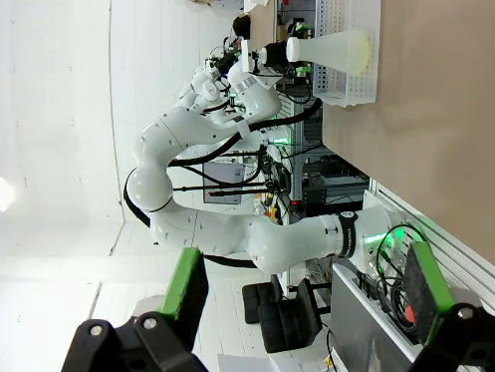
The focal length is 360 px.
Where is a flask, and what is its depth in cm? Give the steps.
Location: (346, 49)
Opposite edges: (288, 41), (370, 55)
Apparent size = sqrt((370 - 288)^2 + (55 - 41)^2) = 83 px
Physical size ≈ 17.7 cm
Distance from the camera = focal length * physical size / apparent size = 360 * 17.7 / 83 = 76.8 cm
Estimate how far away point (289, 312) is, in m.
2.773
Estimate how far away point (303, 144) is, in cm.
202.9
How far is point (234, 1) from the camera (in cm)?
372.3
